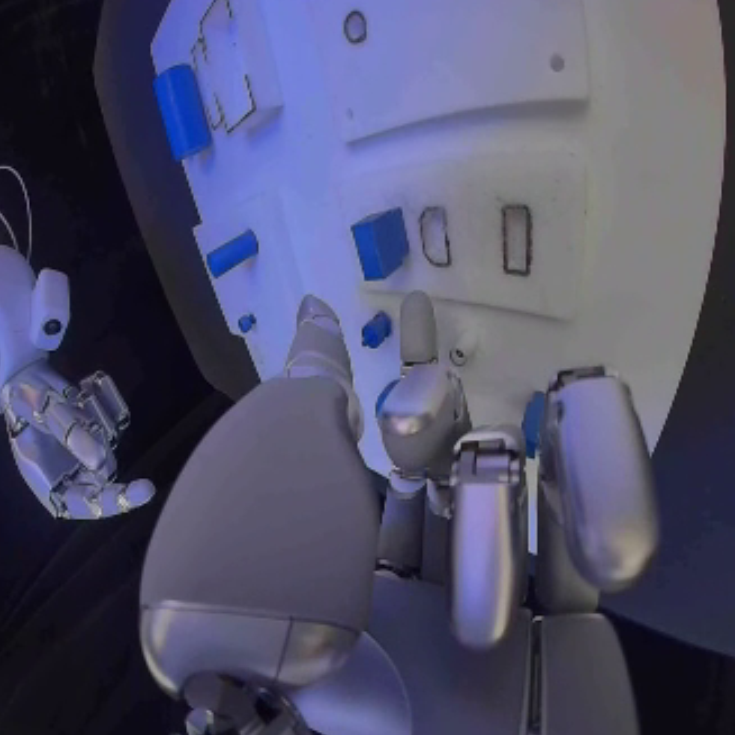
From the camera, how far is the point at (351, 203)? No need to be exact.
15 cm
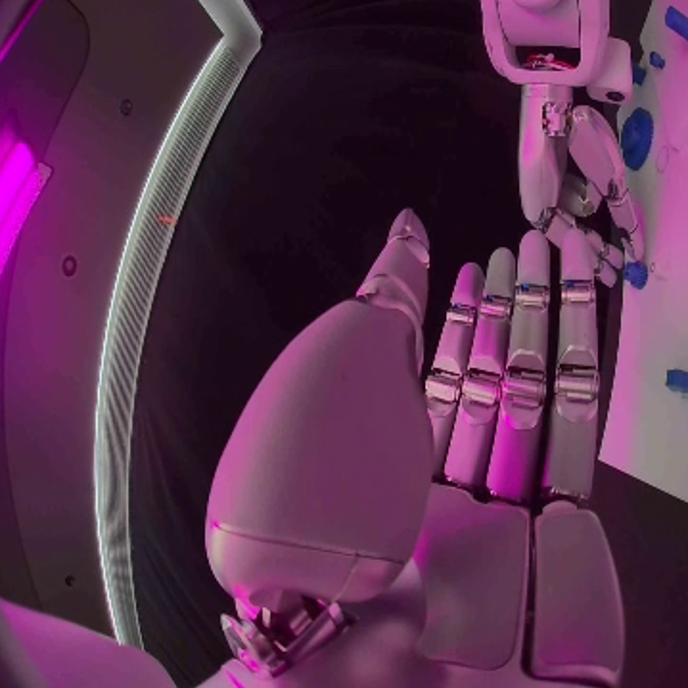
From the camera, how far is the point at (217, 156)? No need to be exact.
106 cm
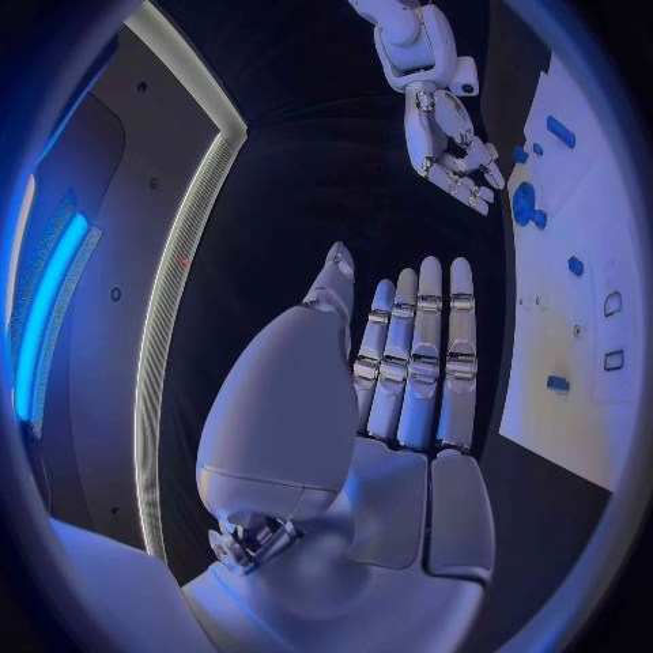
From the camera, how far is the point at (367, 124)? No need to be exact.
81 cm
